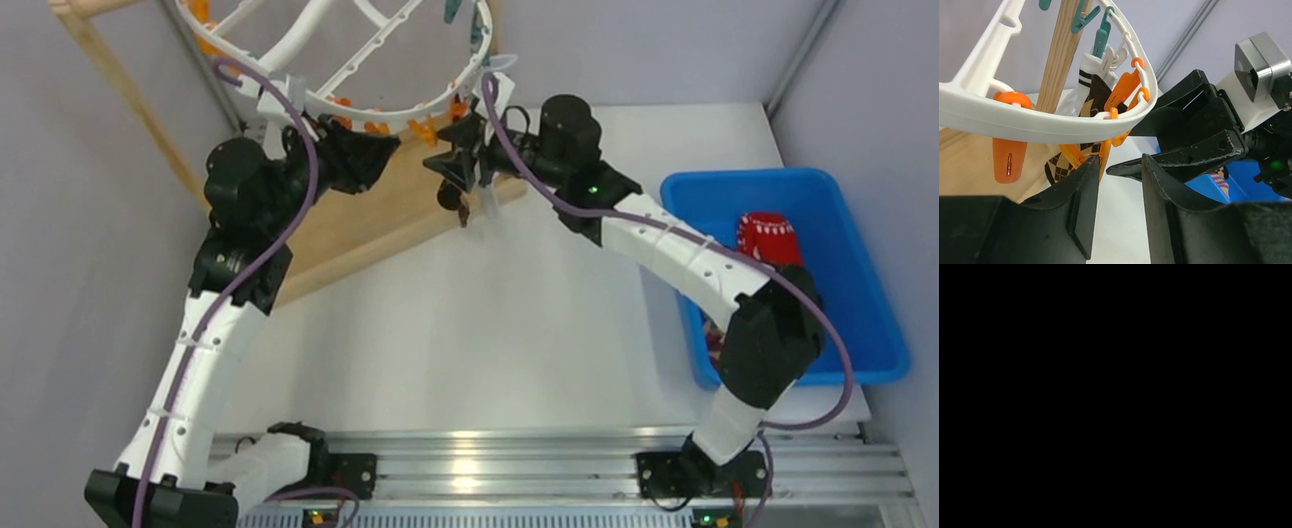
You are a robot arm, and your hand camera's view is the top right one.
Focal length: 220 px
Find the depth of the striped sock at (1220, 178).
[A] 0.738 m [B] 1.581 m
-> [A]
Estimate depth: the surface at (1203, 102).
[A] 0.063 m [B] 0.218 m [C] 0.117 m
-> [B]
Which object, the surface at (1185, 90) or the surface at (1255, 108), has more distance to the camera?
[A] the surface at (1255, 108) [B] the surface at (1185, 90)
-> [B]
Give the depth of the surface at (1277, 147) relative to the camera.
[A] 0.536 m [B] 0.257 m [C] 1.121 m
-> [B]
